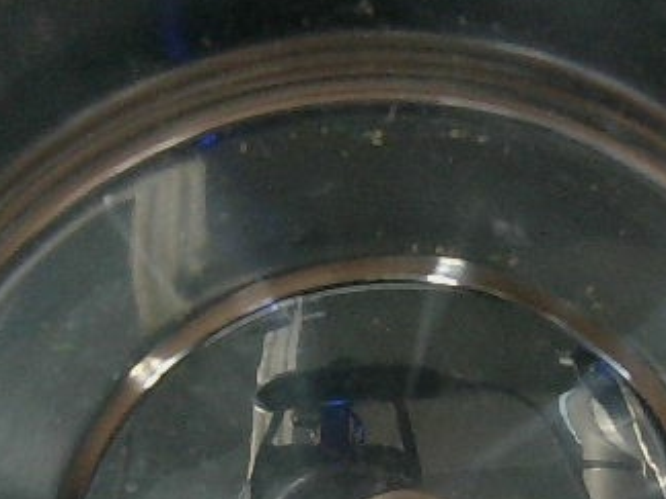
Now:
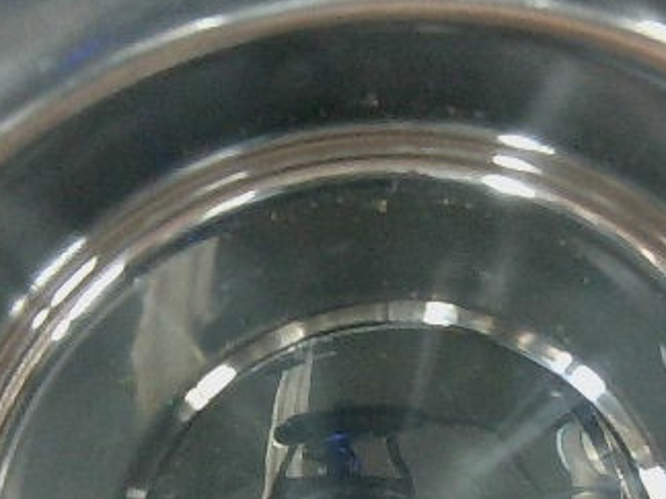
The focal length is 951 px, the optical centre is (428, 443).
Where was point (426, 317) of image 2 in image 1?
[430, 275]
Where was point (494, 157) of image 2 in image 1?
[517, 81]
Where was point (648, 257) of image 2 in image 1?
out of view
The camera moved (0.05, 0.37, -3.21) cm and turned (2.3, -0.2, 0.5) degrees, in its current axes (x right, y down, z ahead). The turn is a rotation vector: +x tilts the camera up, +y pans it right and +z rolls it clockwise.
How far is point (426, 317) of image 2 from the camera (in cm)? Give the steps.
Match in image 1: (430, 275)
Lens distortion: small
Without the rotation = (430, 275) rotated by (-2.3, 0.2, -0.5) degrees = (432, 314)
Parallax in x = 432 - 426 = 6 px, too small to triangulate
Estimated depth ≈ 21.7 cm
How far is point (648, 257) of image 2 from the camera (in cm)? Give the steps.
Match in image 1: out of view, so can't triangulate
Estimated depth ≈ 19.8 cm
